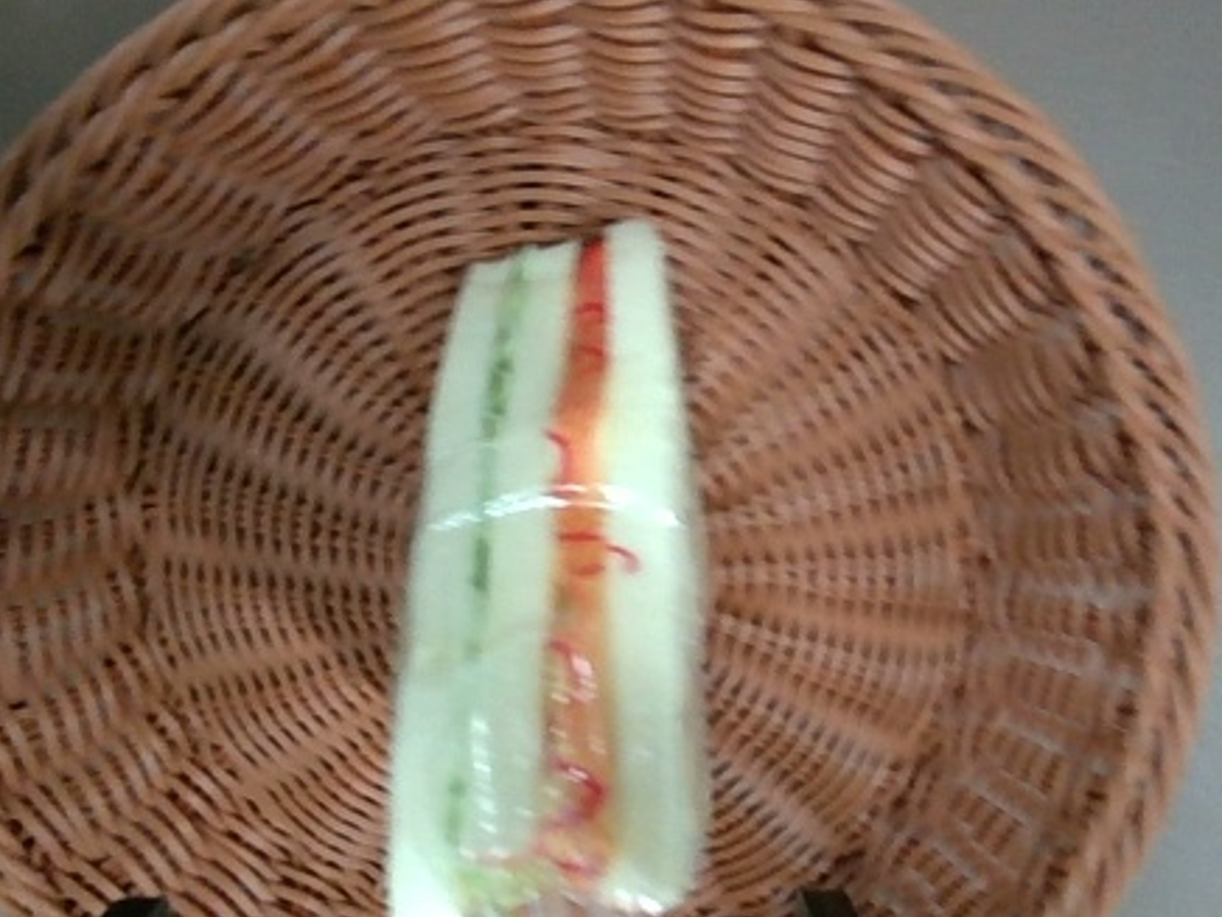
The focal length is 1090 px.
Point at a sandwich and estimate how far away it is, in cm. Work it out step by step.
Pixel: (553, 618)
Edge pixels: (404, 611), (702, 611)
Apparent span = 702 - 404 = 298 px
True span ≈ 6.1 cm
Depth = focal length × true span / apparent span = 1090 × 6.1 / 298 = 22.3 cm
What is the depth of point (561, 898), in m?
0.21
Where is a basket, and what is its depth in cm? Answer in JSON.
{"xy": [68, 503], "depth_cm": 26.3}
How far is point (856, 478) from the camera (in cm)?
27.9
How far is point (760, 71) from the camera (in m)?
0.24
